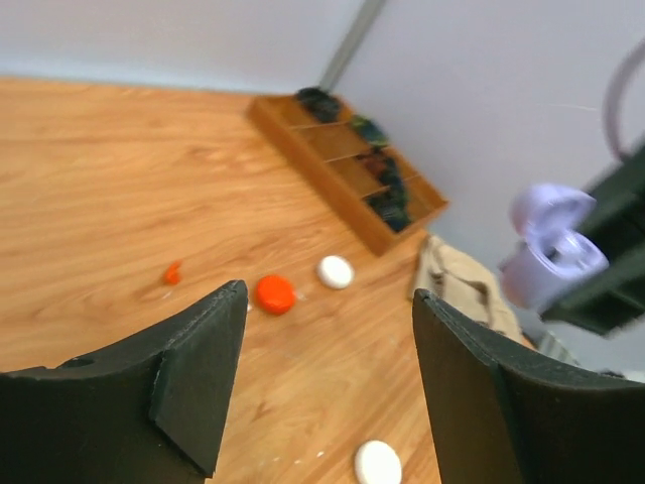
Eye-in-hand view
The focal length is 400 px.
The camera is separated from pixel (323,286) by 52.7 cm.
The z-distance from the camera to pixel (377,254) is 63.3 cm.
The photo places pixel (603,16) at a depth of 61.7 cm.
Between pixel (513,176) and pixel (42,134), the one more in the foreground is pixel (42,134).
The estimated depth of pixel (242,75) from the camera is 76.8 cm.
